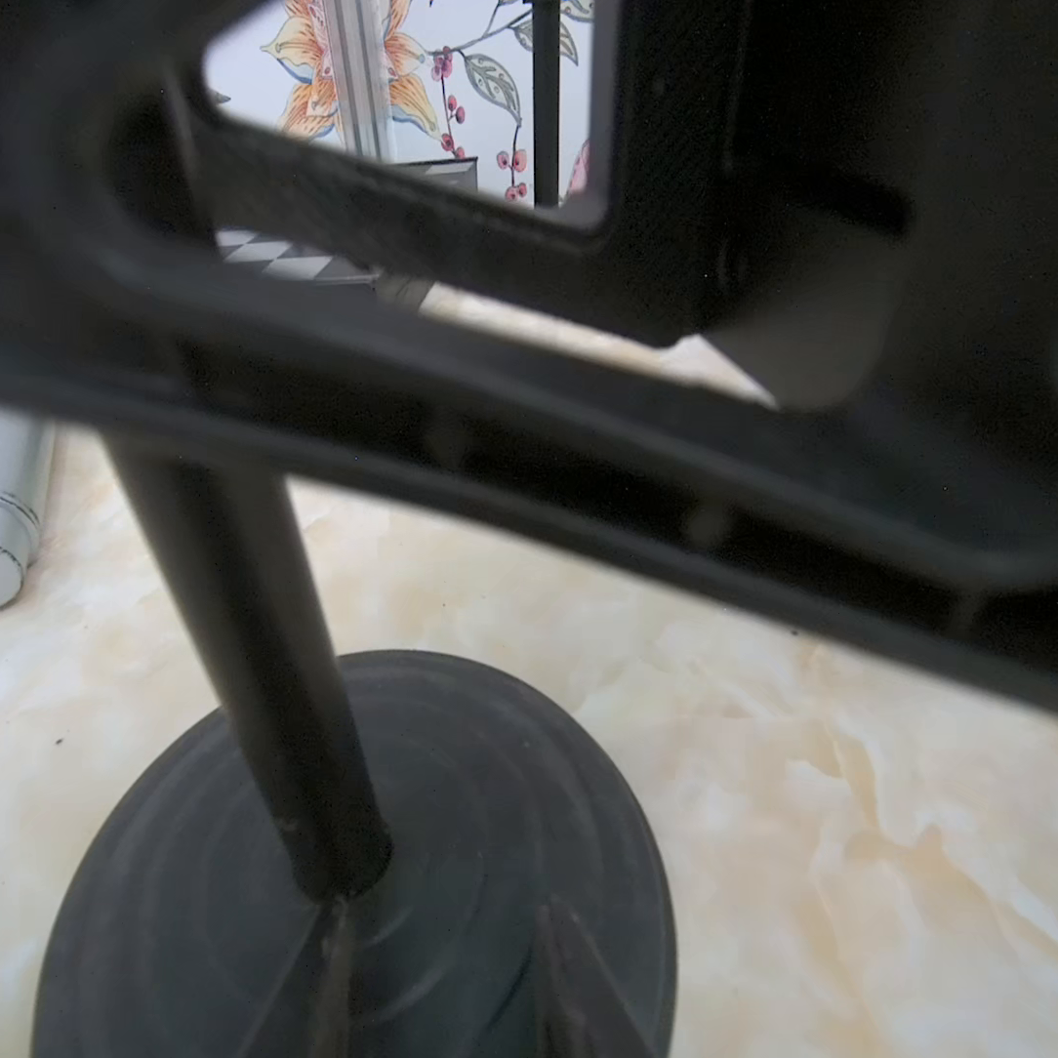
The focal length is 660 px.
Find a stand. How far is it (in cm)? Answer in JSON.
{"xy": [310, 989], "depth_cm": 7.5}
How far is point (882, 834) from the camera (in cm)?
13.2
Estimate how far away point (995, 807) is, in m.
0.134
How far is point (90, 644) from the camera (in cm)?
20.1
